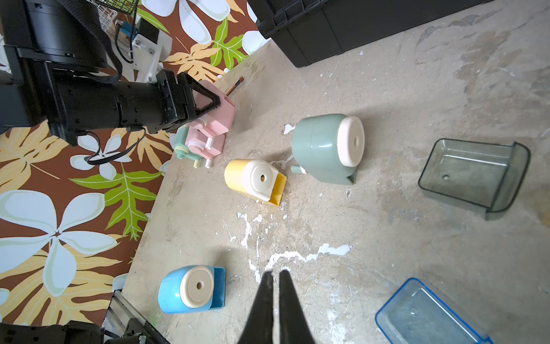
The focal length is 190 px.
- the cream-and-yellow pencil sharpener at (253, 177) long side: 0.099 m
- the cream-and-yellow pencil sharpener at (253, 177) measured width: 0.048 m
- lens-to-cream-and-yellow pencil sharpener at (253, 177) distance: 0.253 m
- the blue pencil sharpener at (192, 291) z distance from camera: 0.261 m
